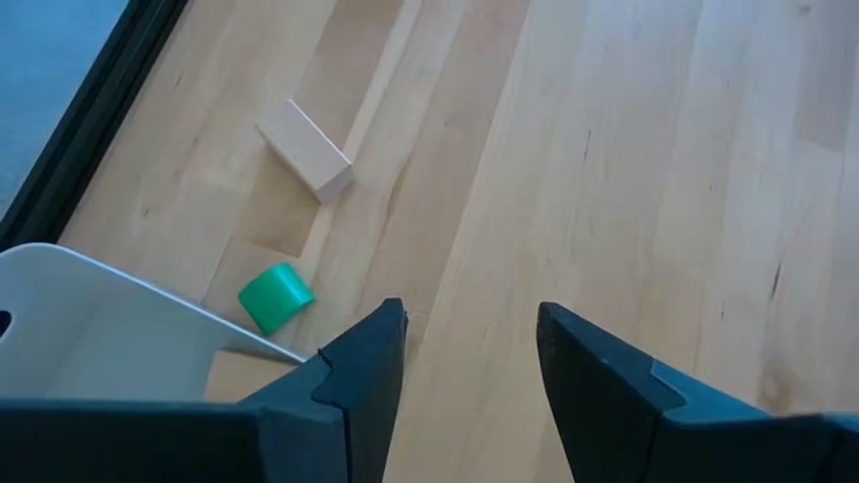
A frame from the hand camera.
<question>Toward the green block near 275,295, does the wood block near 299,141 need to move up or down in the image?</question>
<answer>down</answer>
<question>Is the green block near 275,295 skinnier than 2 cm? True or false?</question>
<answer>false</answer>
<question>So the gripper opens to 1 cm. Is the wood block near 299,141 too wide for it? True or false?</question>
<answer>true</answer>
